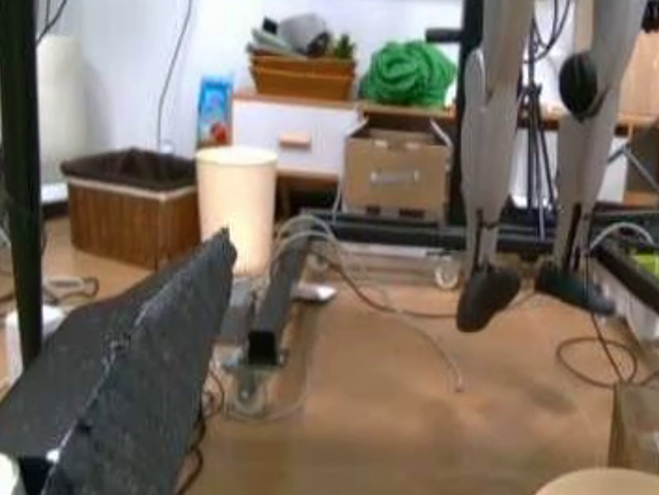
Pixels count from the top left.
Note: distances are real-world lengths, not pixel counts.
the point at (275,348) / the point at (105,363) distance:
108.8 centimetres
measured depth of the point at (127,84):
261.1 centimetres
proximity winner the point at (239,66) vs the point at (482,307):
the point at (482,307)
the point at (127,84) to the point at (482,307) dist:
194.5 centimetres
distance between the point at (150,90) and the point at (564,92):
191.1 centimetres
sensor-to-point at (564,92) distance:
112.0 centimetres
far object the point at (150,90) vs the point at (105,363):
the point at (150,90)
distance camera to the point at (275,348):
115.8 centimetres
